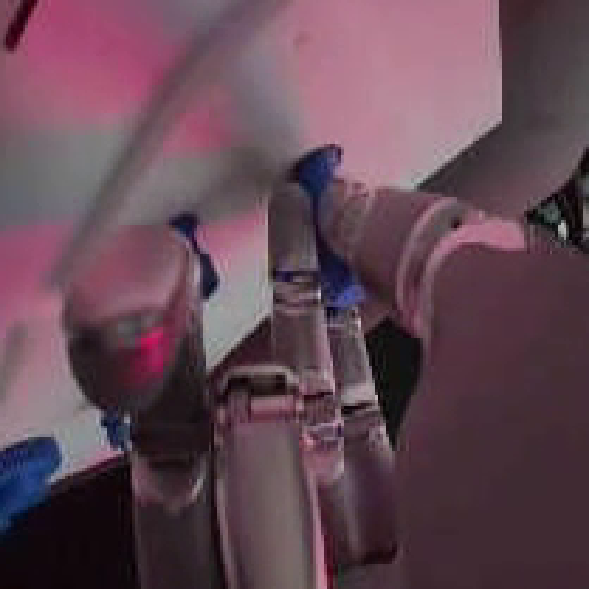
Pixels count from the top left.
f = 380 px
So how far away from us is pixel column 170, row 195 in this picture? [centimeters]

11.2 centimeters

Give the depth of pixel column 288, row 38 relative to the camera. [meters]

0.090 meters

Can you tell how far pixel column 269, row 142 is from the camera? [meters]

0.117 meters

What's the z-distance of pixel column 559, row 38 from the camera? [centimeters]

14.1 centimeters

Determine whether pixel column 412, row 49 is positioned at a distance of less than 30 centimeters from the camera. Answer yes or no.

yes

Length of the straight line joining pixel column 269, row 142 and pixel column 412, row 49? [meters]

0.053 meters

